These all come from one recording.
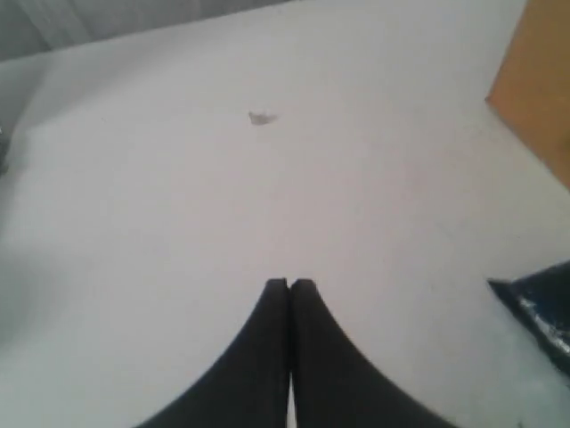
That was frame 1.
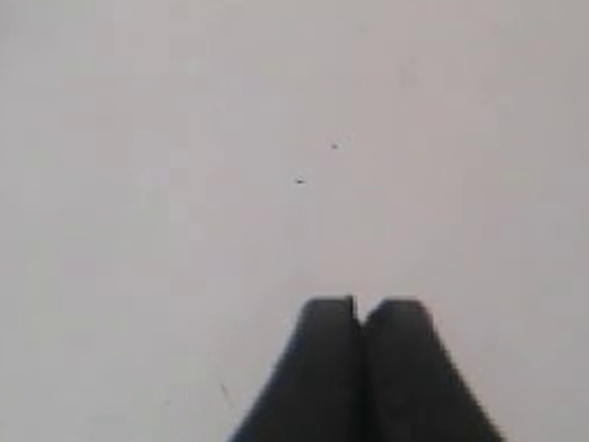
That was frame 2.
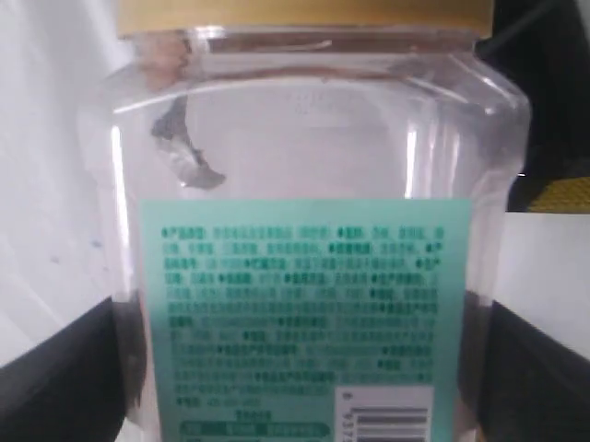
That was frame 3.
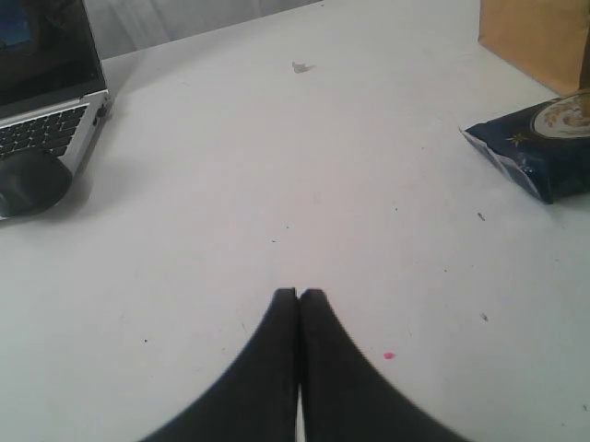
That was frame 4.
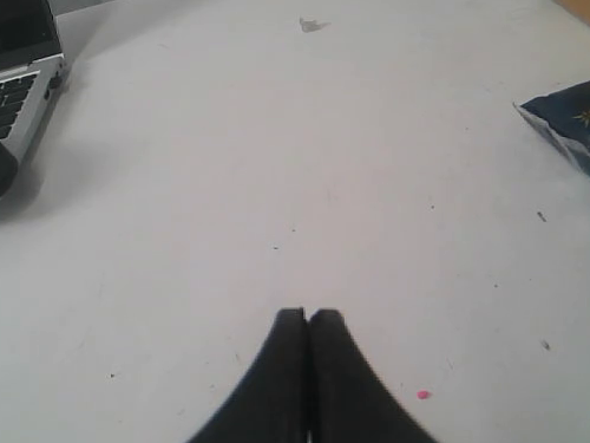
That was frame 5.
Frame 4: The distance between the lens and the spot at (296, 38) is 63.0 cm.
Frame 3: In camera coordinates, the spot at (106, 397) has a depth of 9.8 cm.
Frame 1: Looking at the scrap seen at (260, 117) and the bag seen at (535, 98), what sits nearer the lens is the bag.
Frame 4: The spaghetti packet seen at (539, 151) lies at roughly 29.4 cm from the camera.
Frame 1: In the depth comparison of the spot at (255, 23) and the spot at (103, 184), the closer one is the spot at (103, 184).
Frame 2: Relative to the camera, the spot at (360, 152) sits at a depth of 33.9 cm.
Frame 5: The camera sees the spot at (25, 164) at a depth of 48.4 cm.
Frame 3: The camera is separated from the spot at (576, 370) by 7.9 cm.
